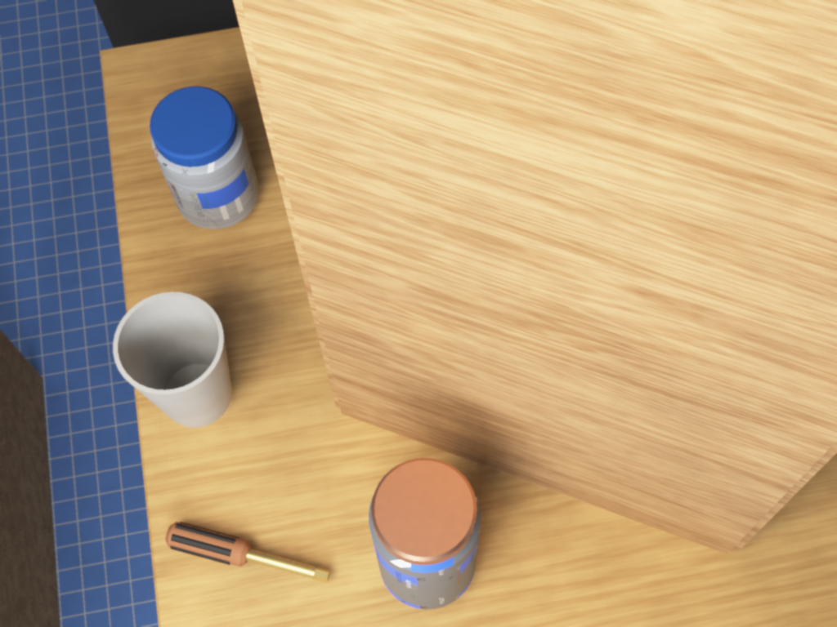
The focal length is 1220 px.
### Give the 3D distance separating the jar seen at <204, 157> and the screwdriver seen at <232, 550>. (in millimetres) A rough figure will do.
273

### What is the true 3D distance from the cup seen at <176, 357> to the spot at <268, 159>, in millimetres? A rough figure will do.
188

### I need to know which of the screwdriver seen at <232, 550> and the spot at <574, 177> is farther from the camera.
screwdriver seen at <232, 550>

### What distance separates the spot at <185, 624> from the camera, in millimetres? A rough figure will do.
831

